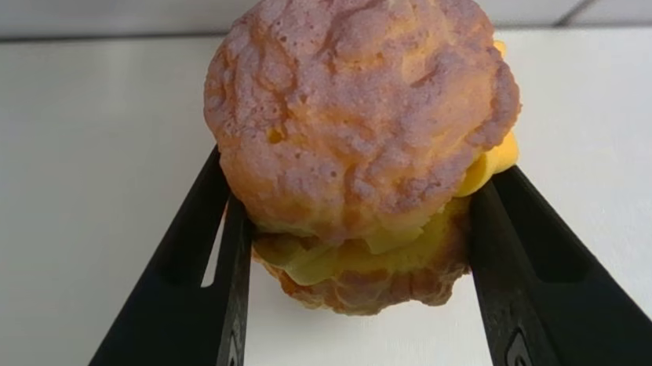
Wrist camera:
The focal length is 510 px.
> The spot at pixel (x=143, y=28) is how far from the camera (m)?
0.179 meters
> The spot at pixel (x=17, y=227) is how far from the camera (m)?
0.178 meters
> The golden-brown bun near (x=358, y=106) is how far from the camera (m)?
0.091 meters
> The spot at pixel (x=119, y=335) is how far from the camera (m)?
0.079 meters
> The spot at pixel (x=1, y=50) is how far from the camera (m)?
0.184 meters
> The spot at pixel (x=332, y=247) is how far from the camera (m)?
0.113 meters
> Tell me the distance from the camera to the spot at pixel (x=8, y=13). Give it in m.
0.163 meters
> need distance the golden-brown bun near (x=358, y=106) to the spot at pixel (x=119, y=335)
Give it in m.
0.054 meters
